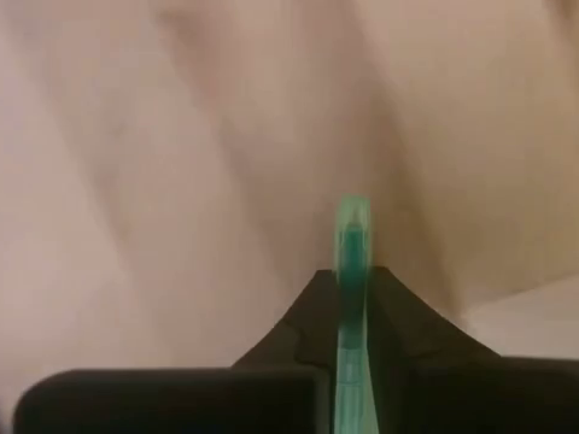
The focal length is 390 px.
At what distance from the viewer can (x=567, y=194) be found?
0.100 metres

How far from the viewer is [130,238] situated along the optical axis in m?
0.132

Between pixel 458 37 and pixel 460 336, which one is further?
pixel 458 37

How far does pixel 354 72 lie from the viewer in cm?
10.6

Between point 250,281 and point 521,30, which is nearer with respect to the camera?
point 521,30

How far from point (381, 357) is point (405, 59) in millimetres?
75

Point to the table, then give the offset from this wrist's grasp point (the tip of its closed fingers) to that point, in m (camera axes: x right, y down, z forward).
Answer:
[144, 144], offset (-0.061, -0.042, 0.015)

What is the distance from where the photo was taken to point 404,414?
2.57 inches

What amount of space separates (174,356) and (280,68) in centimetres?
10.2

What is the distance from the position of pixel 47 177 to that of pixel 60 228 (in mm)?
17

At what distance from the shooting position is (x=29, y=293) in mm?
146

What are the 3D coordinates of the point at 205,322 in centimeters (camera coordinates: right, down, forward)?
(-2.8, 3.5, 13.3)

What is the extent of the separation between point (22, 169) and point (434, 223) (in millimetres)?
135

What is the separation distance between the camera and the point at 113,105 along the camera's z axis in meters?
0.123

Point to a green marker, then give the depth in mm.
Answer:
(350, 241), 112 mm

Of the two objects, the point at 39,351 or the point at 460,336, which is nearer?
the point at 460,336

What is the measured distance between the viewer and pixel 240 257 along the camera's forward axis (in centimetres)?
12.5

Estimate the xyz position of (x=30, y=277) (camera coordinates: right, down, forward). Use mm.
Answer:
(-93, 22, 144)

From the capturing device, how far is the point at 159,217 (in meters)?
0.128
